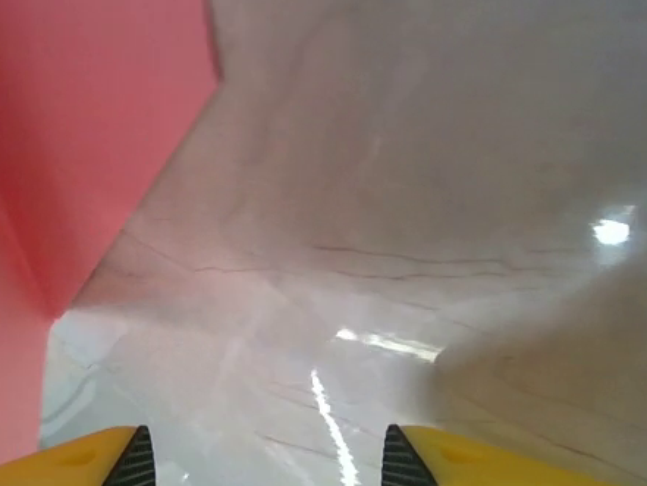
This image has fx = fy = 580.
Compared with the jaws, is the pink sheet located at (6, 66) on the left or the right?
left
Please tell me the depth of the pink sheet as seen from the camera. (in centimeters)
11.3 centimetres
